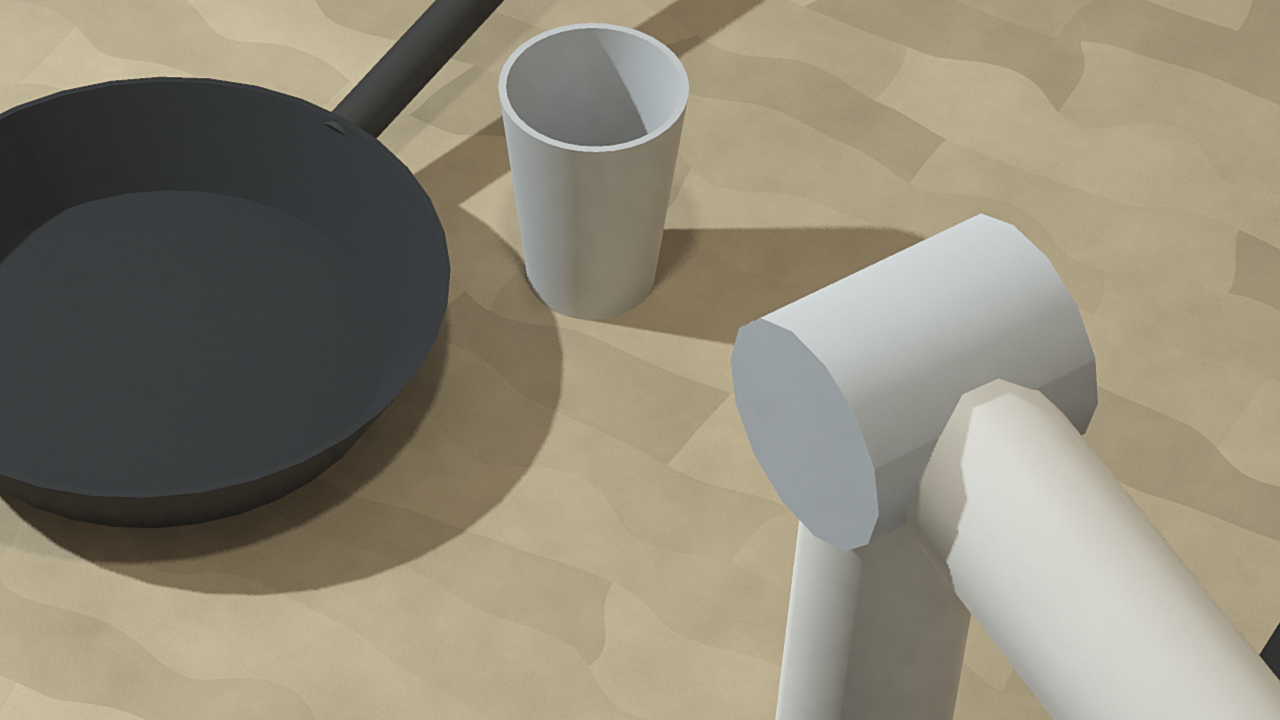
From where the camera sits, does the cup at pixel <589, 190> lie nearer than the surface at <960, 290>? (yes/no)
No.
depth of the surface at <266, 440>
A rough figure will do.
~1.6 meters.
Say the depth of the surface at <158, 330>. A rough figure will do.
~1.7 meters.
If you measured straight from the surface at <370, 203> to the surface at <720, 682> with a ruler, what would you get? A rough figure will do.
~0.3 meters.
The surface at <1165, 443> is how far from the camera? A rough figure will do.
~1.7 meters.
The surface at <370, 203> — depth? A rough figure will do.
~1.7 meters.
